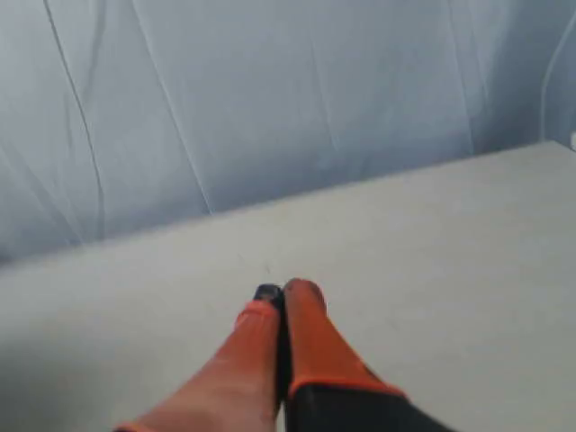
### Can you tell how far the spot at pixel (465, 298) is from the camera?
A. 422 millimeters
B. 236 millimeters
A.

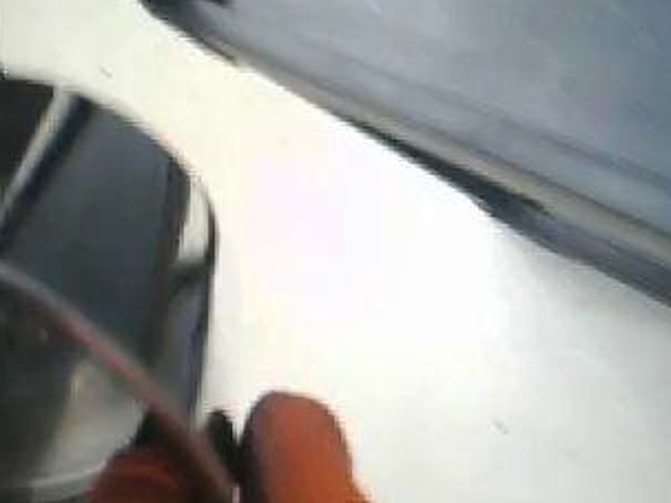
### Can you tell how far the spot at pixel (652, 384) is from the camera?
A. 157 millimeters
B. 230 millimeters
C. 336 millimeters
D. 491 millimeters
C.

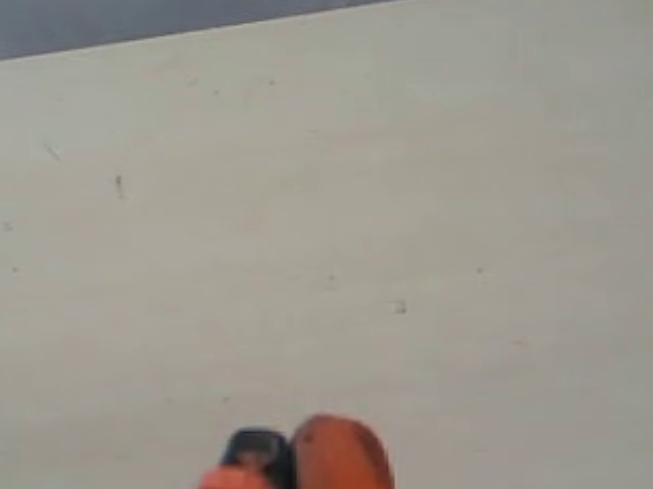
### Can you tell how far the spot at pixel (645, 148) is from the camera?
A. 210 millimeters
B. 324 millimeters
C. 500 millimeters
C.

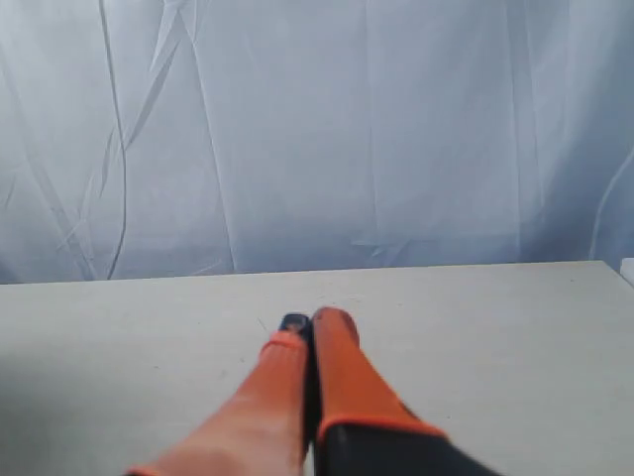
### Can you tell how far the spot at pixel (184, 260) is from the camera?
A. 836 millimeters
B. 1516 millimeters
A.

